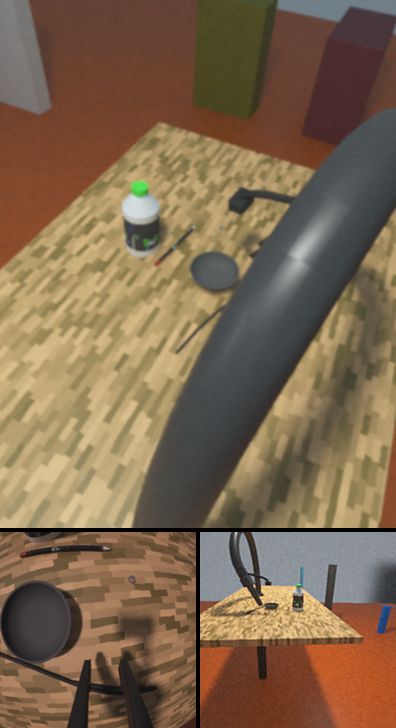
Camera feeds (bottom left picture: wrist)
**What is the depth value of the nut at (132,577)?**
The camera is 5.5 in from the nut at (132,577).

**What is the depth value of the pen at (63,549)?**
The camera is 4.9 in from the pen at (63,549).

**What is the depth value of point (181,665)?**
The camera is 6.4 in from point (181,665).

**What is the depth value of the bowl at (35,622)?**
The camera is 5.0 in from the bowl at (35,622).

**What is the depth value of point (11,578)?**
The camera is 4.8 in from point (11,578).

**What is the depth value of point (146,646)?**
The camera is 5.9 in from point (146,646).

